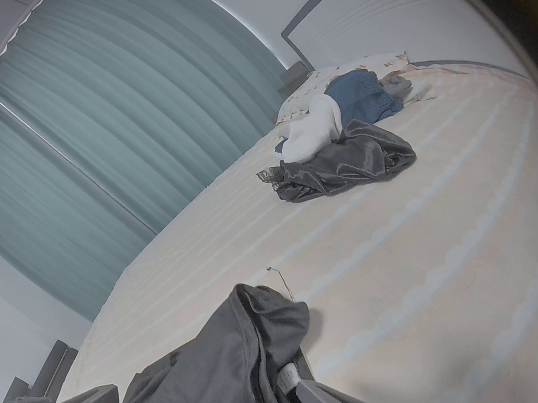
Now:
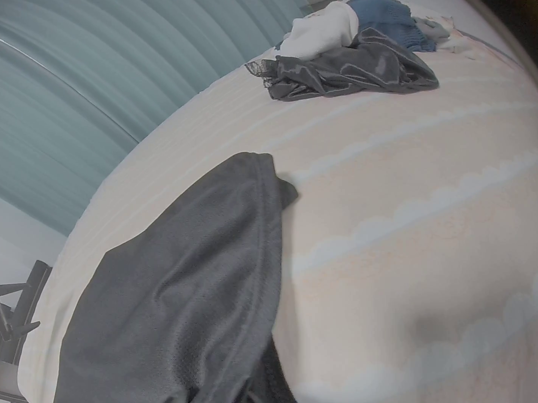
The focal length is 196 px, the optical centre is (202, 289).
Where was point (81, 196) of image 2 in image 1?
[103, 282]
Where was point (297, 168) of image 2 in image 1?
[320, 274]
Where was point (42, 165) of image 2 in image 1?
[67, 252]
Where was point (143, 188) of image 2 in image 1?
[176, 285]
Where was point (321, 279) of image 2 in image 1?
[358, 366]
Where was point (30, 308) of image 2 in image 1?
[49, 388]
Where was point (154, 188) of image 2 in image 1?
[189, 287]
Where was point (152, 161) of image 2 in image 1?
[178, 257]
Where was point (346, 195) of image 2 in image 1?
[364, 294]
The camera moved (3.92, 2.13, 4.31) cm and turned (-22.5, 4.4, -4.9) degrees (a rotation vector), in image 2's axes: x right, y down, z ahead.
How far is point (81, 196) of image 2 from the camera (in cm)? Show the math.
Same point in image 1: (103, 282)
Lens distortion: too large to triangulate
Estimated depth ≈ 172.4 cm
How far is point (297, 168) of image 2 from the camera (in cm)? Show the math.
Same point in image 1: (320, 274)
Lens distortion: too large to triangulate
Estimated depth ≈ 14.2 cm
